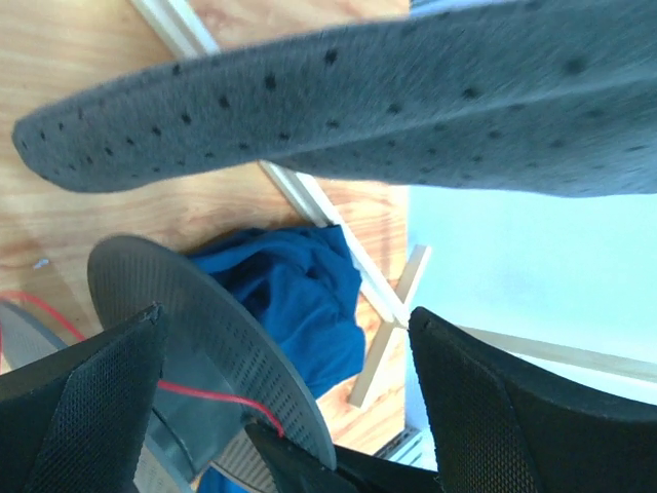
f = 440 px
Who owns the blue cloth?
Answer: Can't tell from the photo.
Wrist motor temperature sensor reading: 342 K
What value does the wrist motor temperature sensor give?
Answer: The wrist motor temperature sensor reads 342 K.
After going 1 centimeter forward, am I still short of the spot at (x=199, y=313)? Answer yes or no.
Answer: Yes.
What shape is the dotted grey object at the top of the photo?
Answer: Long with a rounded end
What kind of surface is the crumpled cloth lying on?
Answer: It is lying on a light brown surface that looks like wood.
